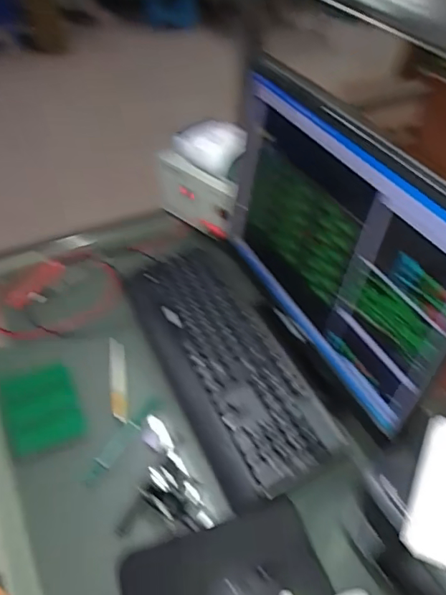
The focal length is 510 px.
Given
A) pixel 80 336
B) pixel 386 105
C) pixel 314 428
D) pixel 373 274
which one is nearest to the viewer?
pixel 373 274

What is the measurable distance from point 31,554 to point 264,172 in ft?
1.891

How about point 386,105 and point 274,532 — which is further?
point 386,105

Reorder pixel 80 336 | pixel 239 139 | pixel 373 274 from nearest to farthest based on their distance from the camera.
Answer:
pixel 373 274 → pixel 80 336 → pixel 239 139

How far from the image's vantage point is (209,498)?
1.956ft

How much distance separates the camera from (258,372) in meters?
0.695

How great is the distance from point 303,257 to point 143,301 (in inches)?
11.59

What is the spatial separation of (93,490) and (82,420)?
0.089m

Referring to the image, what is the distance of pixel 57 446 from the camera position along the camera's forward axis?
660mm

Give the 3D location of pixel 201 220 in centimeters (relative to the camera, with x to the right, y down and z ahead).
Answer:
(-3.8, -14.1, 94.3)

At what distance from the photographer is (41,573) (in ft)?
2.088

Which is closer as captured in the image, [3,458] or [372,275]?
[372,275]

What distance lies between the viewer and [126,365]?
726 mm

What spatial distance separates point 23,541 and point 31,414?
154mm

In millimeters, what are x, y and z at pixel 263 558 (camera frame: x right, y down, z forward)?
(45, 288, 560)

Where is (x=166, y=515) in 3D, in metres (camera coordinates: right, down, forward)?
(-0.064, 0.250, 0.587)

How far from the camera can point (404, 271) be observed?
49.5 centimetres

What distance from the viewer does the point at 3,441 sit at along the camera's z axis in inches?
26.32

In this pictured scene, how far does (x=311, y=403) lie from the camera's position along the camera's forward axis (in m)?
0.653

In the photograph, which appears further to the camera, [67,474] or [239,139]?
[239,139]

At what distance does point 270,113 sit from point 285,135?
0.041m

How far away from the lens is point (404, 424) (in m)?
0.551

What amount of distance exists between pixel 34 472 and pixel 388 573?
437 millimetres
